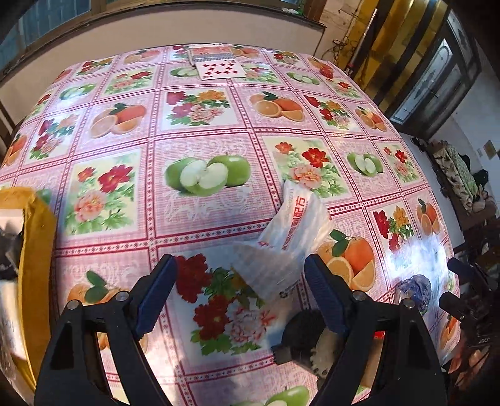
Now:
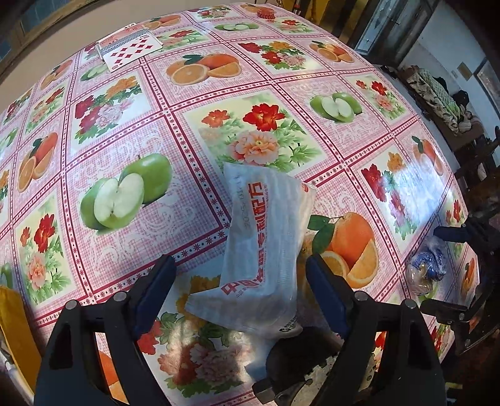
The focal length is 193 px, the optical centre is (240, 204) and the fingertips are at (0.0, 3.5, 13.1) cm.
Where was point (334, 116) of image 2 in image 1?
[361, 170]
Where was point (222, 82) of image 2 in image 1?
[291, 123]
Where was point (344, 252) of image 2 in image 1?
[352, 262]
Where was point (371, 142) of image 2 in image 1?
[384, 195]
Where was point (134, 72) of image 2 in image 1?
[222, 88]
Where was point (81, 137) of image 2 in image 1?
[174, 120]
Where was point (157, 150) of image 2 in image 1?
[242, 154]
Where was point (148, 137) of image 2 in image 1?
[235, 143]
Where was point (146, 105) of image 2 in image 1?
[234, 119]
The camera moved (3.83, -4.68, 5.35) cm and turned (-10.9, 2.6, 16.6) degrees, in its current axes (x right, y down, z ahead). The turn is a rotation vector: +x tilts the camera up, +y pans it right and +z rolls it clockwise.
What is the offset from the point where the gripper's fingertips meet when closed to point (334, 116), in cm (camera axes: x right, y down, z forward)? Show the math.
In image 1: (361, 170)
Lens distortion: large, but it has little effect on this depth
Without the rotation = (361, 170) rotated by (10.9, -2.6, -16.6) degrees = (337, 98)
Shift in y = 98 − 116 = -18 px
Pixels from centre = 98 − 204 = -106 px
Depth = (focal length × move down − pixels from centre × move ahead) ÷ shift = (193 × (-4.68) − (-106) × 5.35) ÷ (-18) = (-903.24 − (-567.1)) ÷ (-18) = -336.14 ÷ (-18) = 18.7 cm
Right of the camera ≈ 10.8 cm
Down from the camera ≈ -10.1 cm
From the fingertips = (right, down, depth) − fingertips = (10.8, -10.1, 18.7) − (0.0, 3.5, 13.1) = (10.8, -13.6, 5.6) cm
Between the fingers? no
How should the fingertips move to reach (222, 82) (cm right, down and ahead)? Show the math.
In image 1: (291, 123)
Lens distortion: too large to triangulate
Depth by eye ≈ 17.8 cm
Right of the camera ≈ -1.9 cm
Down from the camera ≈ -13.3 cm
From the fingertips = (right, down, depth) − fingertips = (-1.9, -13.3, 17.8) − (0.0, 3.5, 13.1) = (-1.9, -16.8, 4.7) cm
Between the fingers? no
